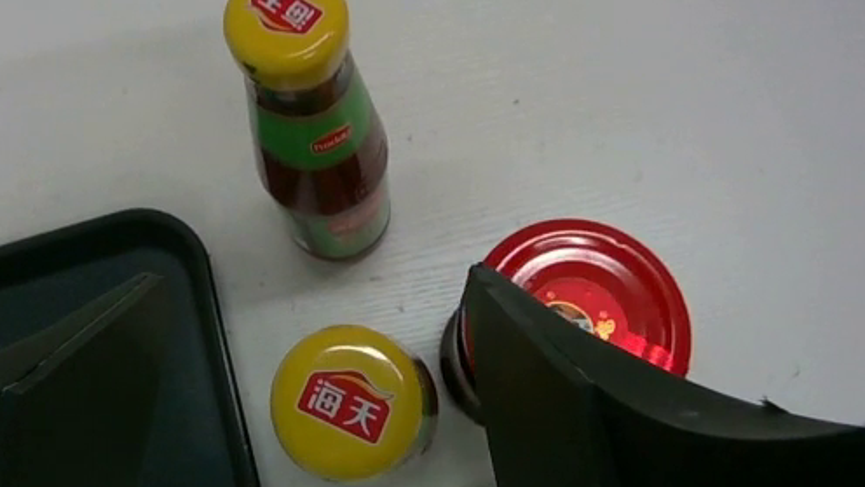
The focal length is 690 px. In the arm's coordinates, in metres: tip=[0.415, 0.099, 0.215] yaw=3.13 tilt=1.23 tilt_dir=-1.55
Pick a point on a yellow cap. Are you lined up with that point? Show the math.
Yellow cap: at (286, 21)
Spot straight below the gripper: (367, 378)
Error right in the image ≈ -0.008 m
Error up in the image ≈ 0.070 m
Image right, in the arm's axes = (cos(yaw), sin(yaw)) = (cos(3.13), sin(3.13)) = (-1.000, 0.012)
Image up, in the arm's axes = (-sin(yaw), cos(yaw)) = (-0.012, -1.000)
Move = error right × image right + error up × image up = -0.008 × (-1.000, 0.012) + 0.070 × (-0.012, -1.000) = (0.007, -0.070) m
Target = tip + move = (0.415, 0.099) + (0.007, -0.070) = (0.422, 0.029) m
Distance to move = √(0.007² + (-0.070)²) = 0.070 m
Lined up (within 0.02 m)? 0.070 ≥ 0.02, so no
